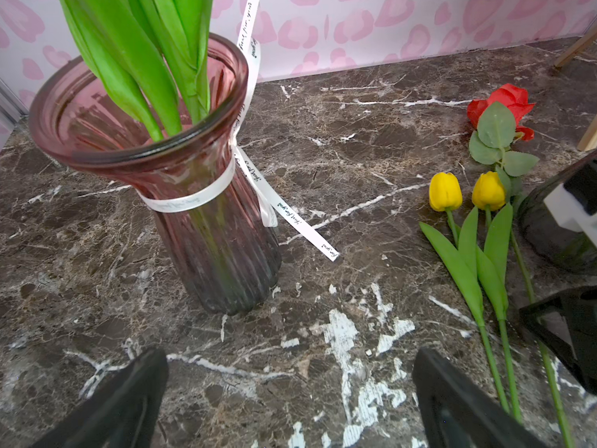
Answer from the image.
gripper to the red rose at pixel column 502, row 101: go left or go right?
Should be right.
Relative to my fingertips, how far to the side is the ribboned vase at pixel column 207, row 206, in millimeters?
Looks like 49 mm to the left.
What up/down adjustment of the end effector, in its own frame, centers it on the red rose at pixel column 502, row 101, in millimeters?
It's 54 mm up in the gripper's frame.
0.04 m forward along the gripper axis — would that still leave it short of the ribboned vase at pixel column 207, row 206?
yes
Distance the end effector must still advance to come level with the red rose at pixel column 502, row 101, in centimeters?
I'd say 32.1 cm.
